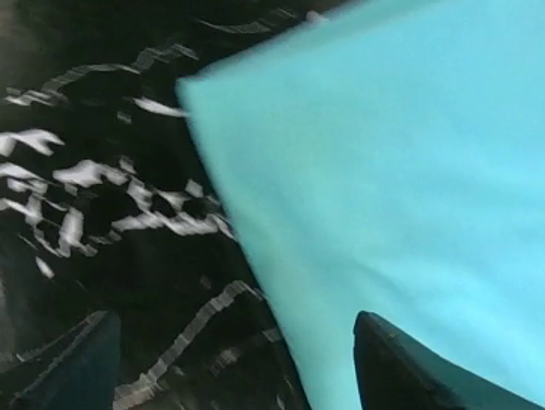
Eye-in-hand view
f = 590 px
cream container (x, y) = not in view
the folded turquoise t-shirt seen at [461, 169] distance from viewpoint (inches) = 9.7
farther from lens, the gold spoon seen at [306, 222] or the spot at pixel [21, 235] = gold spoon not visible
